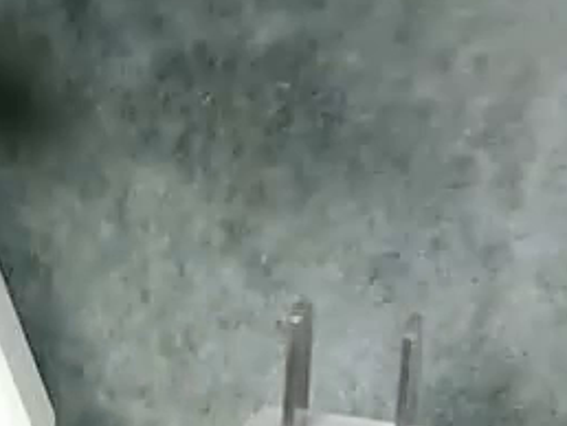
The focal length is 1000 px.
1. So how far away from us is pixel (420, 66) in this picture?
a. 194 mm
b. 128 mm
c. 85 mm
a. 194 mm
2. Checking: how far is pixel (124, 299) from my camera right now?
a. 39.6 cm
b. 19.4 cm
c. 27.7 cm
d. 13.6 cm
b. 19.4 cm
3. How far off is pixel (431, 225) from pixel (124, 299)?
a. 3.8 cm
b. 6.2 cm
b. 6.2 cm
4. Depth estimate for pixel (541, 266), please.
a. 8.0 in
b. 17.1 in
a. 8.0 in
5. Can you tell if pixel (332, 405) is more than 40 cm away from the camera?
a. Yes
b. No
b. No
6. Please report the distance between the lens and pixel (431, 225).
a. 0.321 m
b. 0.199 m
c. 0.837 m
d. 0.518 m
b. 0.199 m
